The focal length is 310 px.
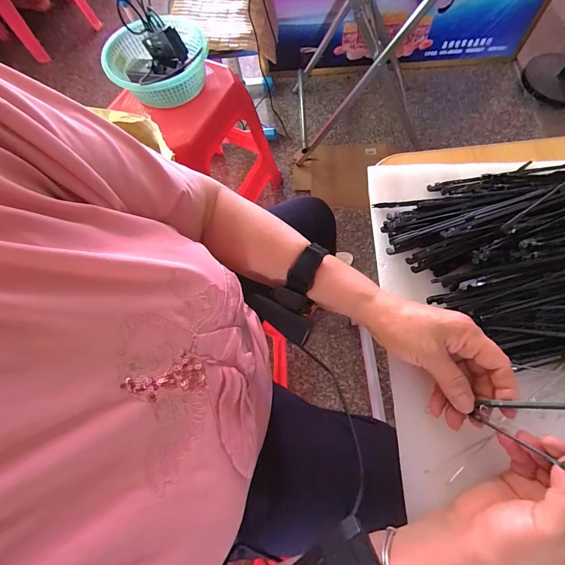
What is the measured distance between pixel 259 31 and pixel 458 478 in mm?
1236

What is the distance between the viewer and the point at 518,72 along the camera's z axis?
1.317 meters

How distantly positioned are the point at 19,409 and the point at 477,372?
317mm

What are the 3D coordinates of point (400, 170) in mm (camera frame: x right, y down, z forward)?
(150, -143, 378)

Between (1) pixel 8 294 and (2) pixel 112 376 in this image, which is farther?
(2) pixel 112 376

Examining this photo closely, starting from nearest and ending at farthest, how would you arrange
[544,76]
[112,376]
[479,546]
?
[112,376] → [479,546] → [544,76]

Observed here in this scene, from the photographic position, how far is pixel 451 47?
1238 millimetres

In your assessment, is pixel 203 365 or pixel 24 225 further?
pixel 203 365

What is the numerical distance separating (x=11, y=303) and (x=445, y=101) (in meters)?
1.610

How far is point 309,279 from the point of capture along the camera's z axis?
0.320 meters

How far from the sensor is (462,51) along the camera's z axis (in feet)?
4.105

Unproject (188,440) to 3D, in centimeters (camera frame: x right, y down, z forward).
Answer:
(-6.0, 10.2, 22.0)

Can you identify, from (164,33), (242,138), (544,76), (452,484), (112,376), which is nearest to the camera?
(112,376)

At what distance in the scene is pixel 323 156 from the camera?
1.239 meters

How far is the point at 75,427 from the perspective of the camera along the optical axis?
0.174 metres

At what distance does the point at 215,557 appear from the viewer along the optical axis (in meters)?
0.230

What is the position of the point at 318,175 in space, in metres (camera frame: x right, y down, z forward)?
(0.149, -0.439, 1.231)

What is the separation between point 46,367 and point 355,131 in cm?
134.4

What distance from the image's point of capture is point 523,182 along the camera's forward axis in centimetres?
33.2

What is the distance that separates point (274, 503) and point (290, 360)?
0.634 metres

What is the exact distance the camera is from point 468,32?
3.895ft

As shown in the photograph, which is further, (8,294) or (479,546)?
(479,546)

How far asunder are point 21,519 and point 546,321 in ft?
1.310
